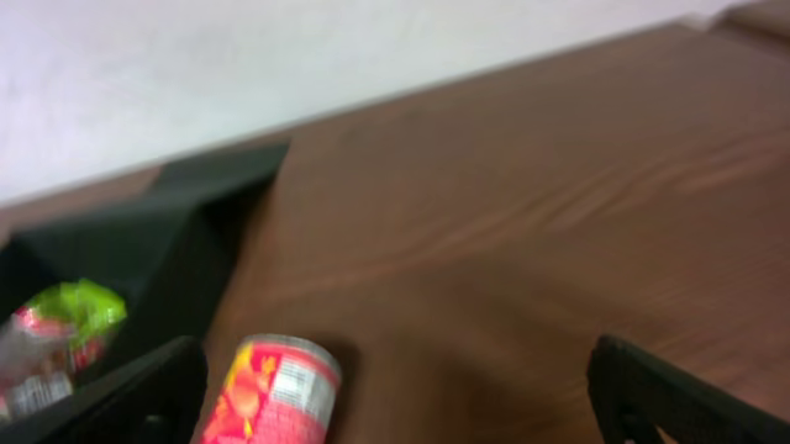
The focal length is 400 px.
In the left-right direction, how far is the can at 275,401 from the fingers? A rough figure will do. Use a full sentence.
The side-to-side move that centers the gripper on the can at 275,401 is 6 centimetres left.
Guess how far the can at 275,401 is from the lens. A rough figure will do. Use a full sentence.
Seen from the camera, the can at 275,401 lies at a depth of 22 centimetres.
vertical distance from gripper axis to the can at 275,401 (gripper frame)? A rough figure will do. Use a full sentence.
Looking through the wrist camera, the vertical separation between the gripper's forward line and the can at 275,401 is 11 centimetres down.
